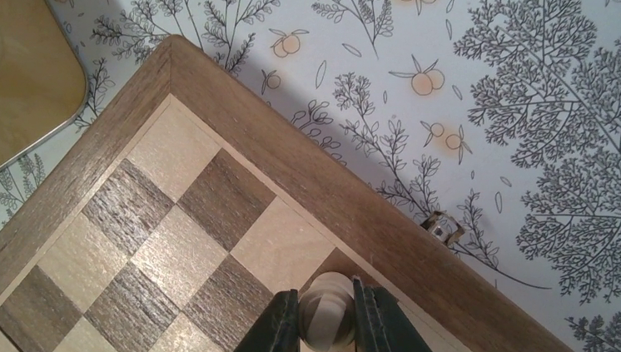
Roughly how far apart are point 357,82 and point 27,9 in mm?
162

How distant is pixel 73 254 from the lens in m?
0.15

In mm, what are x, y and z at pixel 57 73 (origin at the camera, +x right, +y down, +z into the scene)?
(-118, -48, 171)

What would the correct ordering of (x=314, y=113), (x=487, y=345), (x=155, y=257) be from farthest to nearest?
1. (x=314, y=113)
2. (x=155, y=257)
3. (x=487, y=345)

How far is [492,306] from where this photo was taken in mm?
125

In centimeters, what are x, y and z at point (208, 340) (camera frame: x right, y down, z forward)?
(-4.0, 6.4, 13.9)

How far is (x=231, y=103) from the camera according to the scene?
150 mm

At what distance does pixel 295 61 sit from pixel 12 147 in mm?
148

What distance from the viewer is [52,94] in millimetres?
172

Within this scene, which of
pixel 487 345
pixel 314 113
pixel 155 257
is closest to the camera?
pixel 487 345

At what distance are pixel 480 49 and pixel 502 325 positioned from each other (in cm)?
11.8

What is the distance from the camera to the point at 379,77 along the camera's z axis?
166 millimetres

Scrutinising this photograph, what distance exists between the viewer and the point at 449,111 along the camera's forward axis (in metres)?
0.16

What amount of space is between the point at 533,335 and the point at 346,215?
0.258 feet

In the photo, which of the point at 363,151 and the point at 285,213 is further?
the point at 363,151

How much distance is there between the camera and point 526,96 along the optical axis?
0.15 meters

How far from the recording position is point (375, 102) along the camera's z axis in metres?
0.17

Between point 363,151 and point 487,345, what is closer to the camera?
point 487,345

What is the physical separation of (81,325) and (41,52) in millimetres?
122

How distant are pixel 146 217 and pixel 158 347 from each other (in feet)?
0.17

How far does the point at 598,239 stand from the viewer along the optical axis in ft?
0.47

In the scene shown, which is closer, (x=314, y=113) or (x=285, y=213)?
(x=285, y=213)

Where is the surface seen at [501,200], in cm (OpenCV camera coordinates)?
(8.3, 1.0, 15.2)
